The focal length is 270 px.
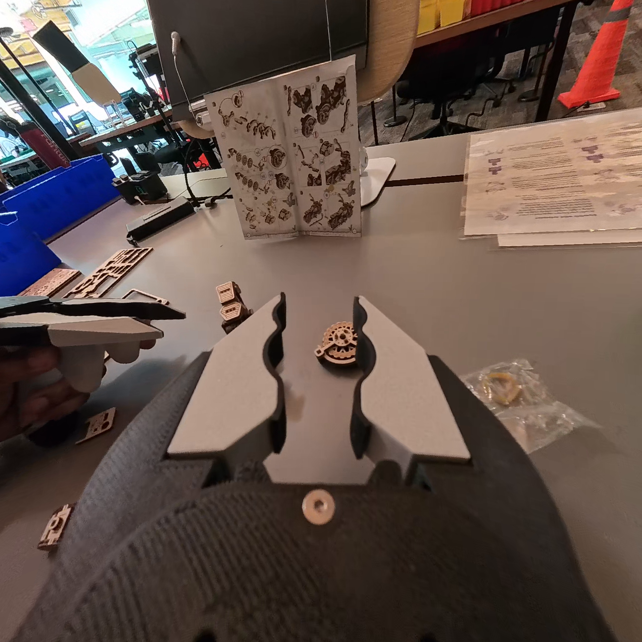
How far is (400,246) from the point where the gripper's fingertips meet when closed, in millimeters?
181

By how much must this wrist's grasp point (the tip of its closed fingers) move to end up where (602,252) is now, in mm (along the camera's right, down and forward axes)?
(230, -42, 68)

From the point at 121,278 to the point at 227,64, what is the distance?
0.332 metres

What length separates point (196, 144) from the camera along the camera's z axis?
244.5 centimetres

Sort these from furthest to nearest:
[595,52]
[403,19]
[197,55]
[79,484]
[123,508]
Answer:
[595,52] → [197,55] → [403,19] → [79,484] → [123,508]

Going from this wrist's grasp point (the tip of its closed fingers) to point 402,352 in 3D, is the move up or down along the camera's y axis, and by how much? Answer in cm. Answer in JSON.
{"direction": "down", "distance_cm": 2.5}

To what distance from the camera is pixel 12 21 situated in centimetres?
365.9

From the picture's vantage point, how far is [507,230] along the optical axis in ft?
0.875

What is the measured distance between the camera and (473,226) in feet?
0.935

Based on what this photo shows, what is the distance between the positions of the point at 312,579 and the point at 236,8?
1.490 ft

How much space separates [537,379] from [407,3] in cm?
32.1

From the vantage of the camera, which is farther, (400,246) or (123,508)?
(400,246)

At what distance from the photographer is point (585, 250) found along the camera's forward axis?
0.744 feet

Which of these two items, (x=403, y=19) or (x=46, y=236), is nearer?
(x=403, y=19)

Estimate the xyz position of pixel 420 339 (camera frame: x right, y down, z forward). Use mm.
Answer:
(78, 15, 212)

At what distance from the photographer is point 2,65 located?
1.072 m

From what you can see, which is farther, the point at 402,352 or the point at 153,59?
the point at 153,59

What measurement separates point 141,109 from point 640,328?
9.854ft

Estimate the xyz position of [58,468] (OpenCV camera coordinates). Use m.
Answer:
(-0.215, 0.121, 0.220)

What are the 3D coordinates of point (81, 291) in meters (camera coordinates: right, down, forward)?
(-0.379, -0.047, 0.427)

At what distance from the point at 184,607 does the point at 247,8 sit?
0.444 meters

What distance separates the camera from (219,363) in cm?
8.8

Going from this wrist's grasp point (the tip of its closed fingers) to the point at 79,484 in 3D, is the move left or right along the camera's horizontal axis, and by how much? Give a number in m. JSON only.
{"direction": "left", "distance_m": 0.185}

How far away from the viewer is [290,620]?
0.038 metres

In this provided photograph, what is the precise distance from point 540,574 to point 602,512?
13.2cm

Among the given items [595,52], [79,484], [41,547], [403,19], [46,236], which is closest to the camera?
[41,547]

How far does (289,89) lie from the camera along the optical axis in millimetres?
279
